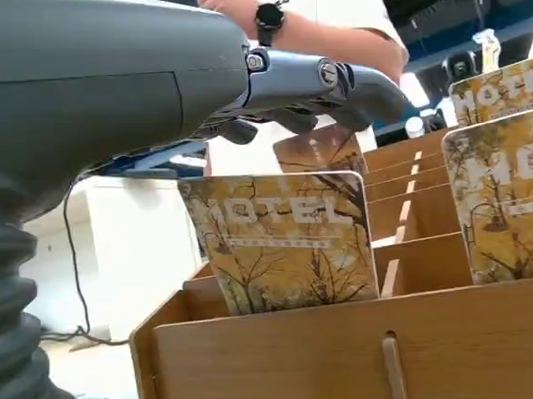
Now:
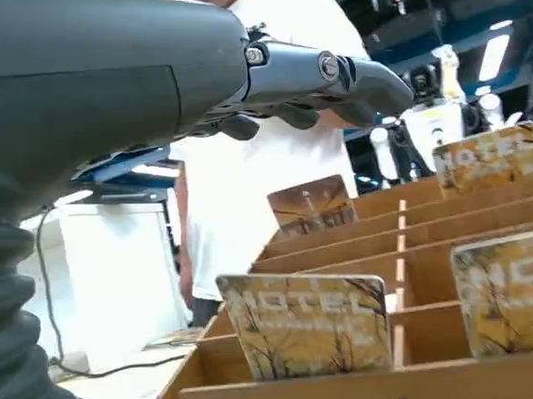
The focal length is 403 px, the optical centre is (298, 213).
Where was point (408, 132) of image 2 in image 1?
[444, 120]
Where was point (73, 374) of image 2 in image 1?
[97, 342]
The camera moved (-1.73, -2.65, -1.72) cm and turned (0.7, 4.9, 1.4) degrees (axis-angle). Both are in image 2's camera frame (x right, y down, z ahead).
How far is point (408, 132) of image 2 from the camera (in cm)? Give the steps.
In image 1: (444, 120)
Lens distortion: small
With the camera's turn undone = (444, 120) rotated by (-0.7, -4.9, -1.4) degrees = (404, 125)
Parallax in y = 125 - 132 = -7 px, too small to triangulate
Estimated depth ≈ 180.2 cm
